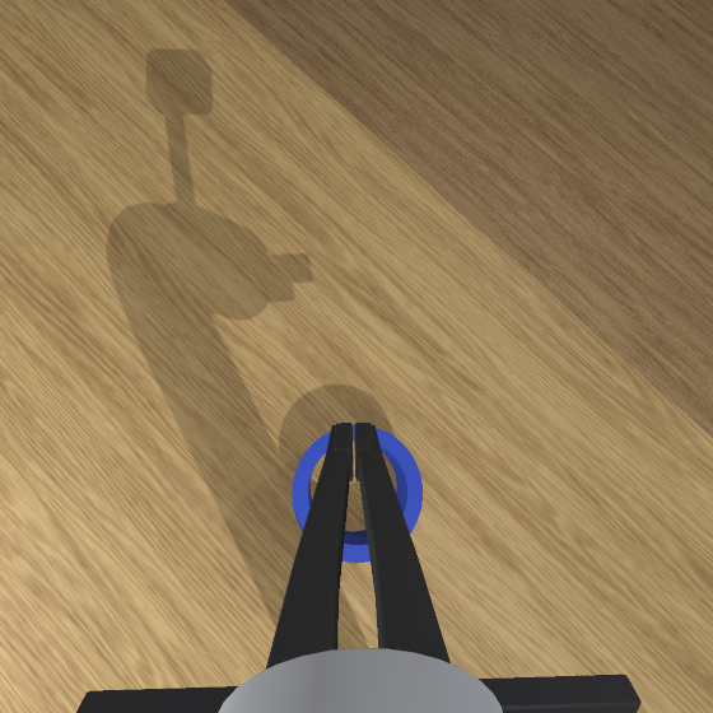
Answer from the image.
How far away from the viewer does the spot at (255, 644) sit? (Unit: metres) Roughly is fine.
0.31

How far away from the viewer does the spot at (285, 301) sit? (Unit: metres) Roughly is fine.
0.38

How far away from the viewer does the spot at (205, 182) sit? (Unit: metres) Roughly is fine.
0.40

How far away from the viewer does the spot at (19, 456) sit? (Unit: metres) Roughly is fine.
0.33

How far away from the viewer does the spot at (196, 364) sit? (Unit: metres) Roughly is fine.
0.36

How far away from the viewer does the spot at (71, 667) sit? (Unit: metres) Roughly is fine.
0.30

